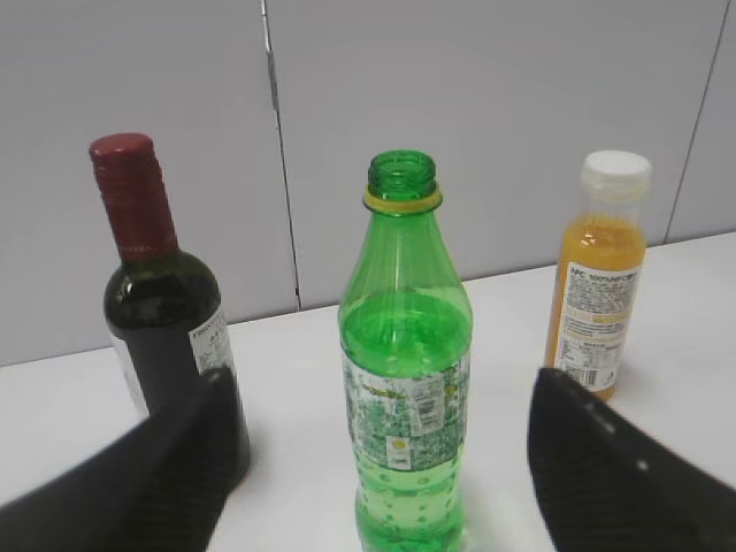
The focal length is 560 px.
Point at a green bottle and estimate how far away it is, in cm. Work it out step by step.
Pixel: (405, 307)
Opposite edges: (343, 351), (468, 351)
Span in the image = 468 − 343 = 125 px
True span ≈ 5.4 cm
Distance = focal length × true span / span in the image = 560 × 5.4 / 125 = 24.2 cm
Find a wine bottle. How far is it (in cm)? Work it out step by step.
Pixel: (165, 316)
Opposite edges: (107, 322), (220, 299)
Span in the image = √((220 − 107)² + (322 − 299)²) = 115 px
True span ≈ 5.9 cm
Distance = focal length × true span / span in the image = 560 × 5.9 / 115 = 28.7 cm
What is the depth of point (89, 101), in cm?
40.2
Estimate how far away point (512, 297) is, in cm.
51.8
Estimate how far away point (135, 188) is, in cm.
26.0
